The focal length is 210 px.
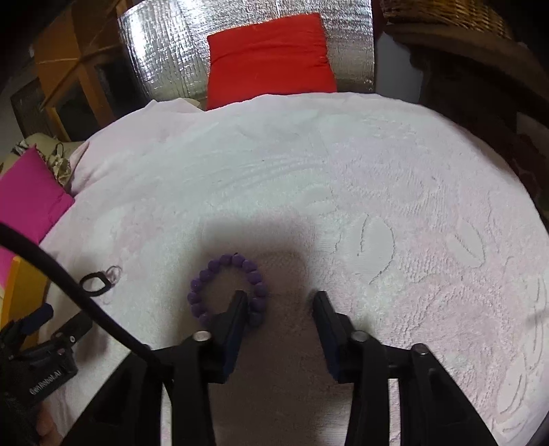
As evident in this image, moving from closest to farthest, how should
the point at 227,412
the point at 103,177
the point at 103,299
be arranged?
the point at 227,412, the point at 103,299, the point at 103,177

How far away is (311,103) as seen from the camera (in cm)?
35.2

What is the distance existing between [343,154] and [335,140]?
3.6cm

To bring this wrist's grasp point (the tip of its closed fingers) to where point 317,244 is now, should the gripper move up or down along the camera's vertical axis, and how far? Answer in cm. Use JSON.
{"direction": "up", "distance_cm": 3.5}

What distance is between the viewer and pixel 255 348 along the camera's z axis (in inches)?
4.42

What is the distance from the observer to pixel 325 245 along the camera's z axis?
14.8cm

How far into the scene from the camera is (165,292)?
14.2 centimetres

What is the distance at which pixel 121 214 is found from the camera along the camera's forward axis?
218mm

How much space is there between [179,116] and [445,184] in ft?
1.771

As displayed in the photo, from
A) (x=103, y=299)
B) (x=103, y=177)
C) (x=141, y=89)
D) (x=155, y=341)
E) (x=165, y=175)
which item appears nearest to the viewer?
(x=155, y=341)

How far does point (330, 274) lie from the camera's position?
5.30 inches

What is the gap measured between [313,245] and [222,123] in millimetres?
322

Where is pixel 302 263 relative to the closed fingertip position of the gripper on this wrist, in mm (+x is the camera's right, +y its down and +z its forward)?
(16, -21, 13)

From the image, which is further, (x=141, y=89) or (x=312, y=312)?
(x=141, y=89)

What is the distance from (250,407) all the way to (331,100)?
493 mm

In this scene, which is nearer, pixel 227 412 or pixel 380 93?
pixel 227 412

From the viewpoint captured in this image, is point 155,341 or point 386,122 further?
point 386,122

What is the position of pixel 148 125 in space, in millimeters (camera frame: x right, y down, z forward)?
(-320, -287, 392)

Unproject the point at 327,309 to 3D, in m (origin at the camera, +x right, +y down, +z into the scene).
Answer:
(0.024, 0.033, 0.098)

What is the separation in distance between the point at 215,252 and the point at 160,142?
37.6 cm

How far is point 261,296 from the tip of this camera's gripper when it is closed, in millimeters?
11

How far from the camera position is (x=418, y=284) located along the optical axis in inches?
4.76

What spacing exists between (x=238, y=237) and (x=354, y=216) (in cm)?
9.3

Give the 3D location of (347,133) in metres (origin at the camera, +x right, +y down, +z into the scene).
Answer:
(0.094, -0.145, 0.247)

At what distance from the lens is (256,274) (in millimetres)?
139

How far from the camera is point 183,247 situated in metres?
0.166

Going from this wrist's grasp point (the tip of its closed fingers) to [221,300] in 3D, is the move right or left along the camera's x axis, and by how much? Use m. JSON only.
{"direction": "left", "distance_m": 0.038}
